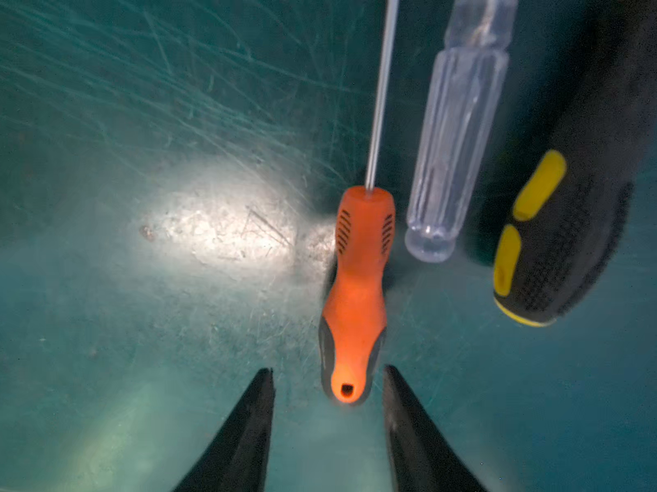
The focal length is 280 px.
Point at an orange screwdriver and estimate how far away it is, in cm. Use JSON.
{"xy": [353, 323], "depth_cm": 9.6}
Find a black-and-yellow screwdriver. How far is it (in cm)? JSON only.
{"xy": [566, 217], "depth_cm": 7.0}
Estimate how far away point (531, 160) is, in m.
0.087
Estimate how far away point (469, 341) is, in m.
0.125
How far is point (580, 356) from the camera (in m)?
0.125
